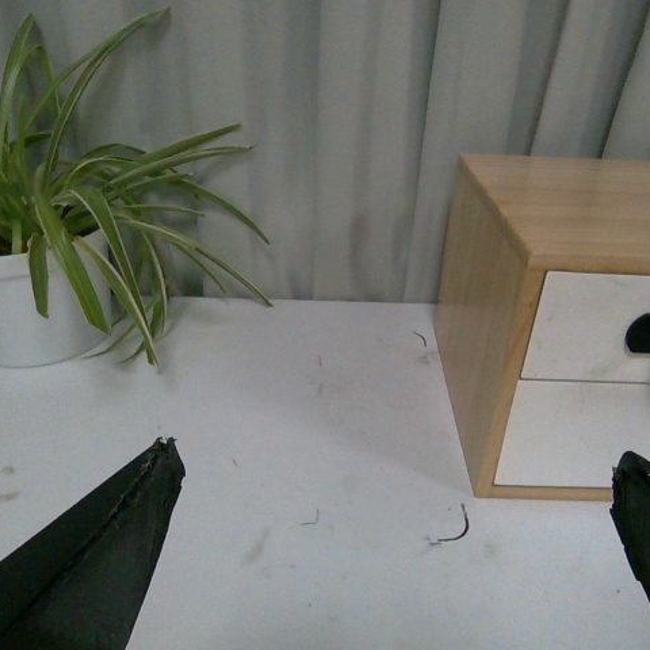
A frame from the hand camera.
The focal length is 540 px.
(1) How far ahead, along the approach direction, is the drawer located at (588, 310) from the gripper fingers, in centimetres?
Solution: ~22.1 centimetres.
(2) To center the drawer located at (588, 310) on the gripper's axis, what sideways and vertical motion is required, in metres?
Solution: Right: 0.147 metres, then down: 0.087 metres.
